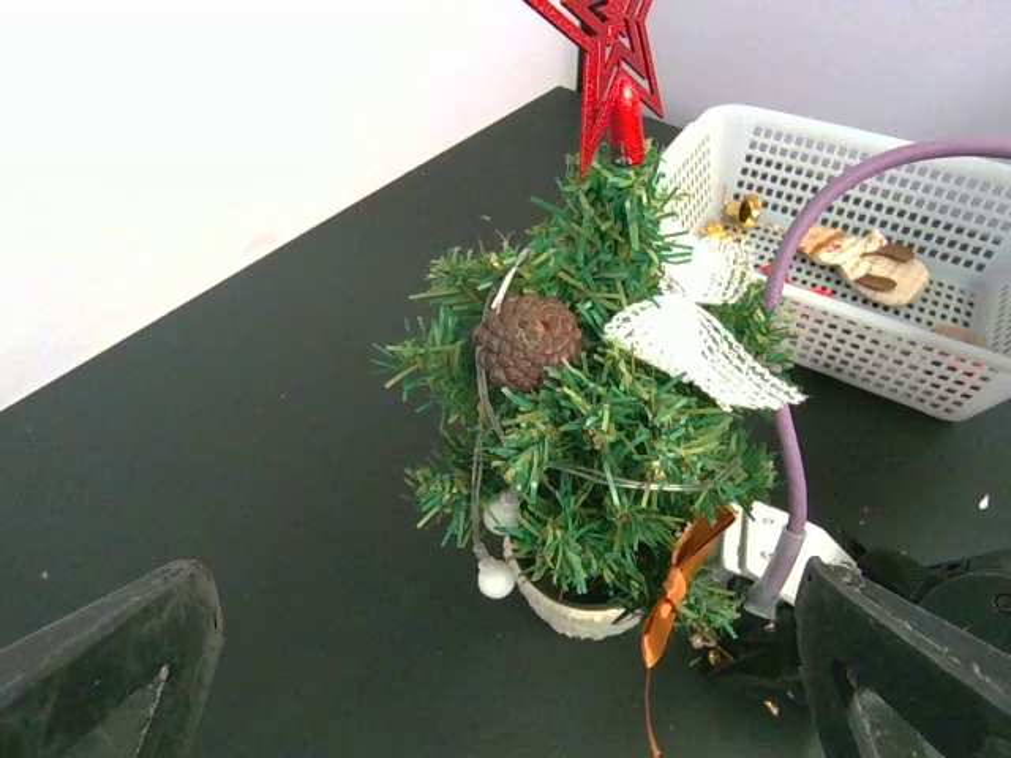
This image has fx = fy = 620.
Is the width of the pine cone at pixel <531, 335> above 80 millimetres?
1) No
2) Yes
1) No
The pine cone at pixel <531, 335> vs the white basket at pixel <945, 206>, which is nearer the lens?
1) the pine cone
2) the white basket
1) the pine cone
